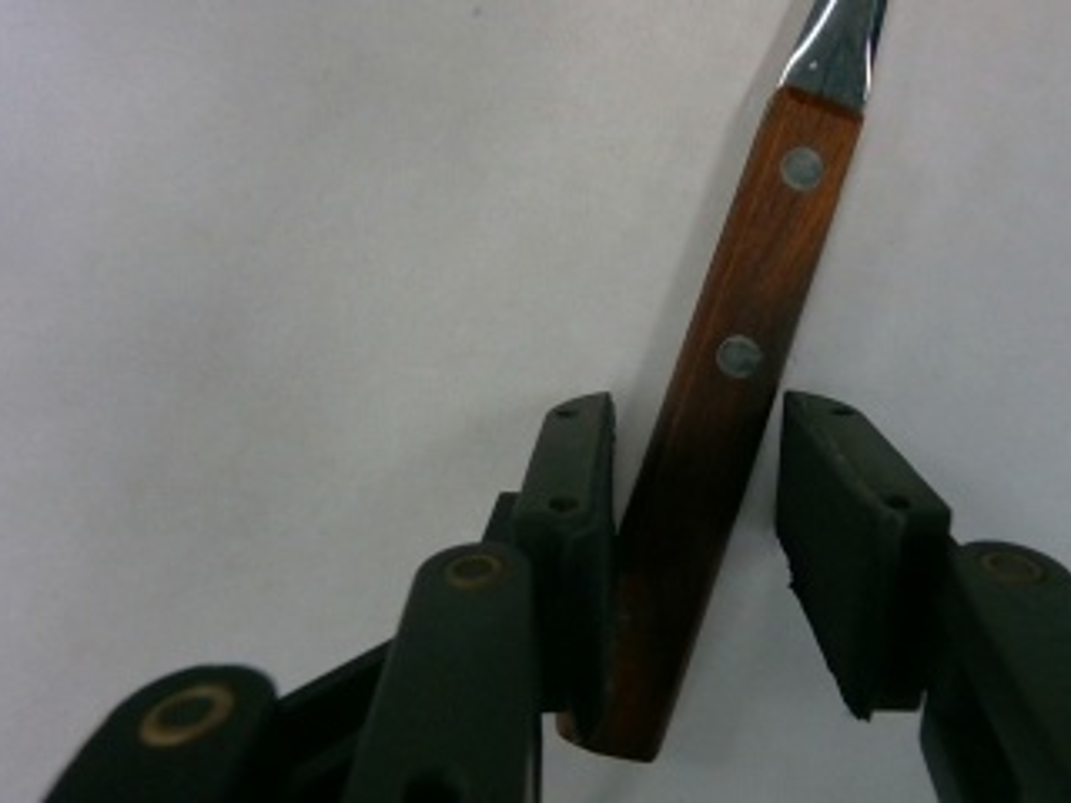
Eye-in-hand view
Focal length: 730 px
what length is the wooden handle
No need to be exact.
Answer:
0.09 m.
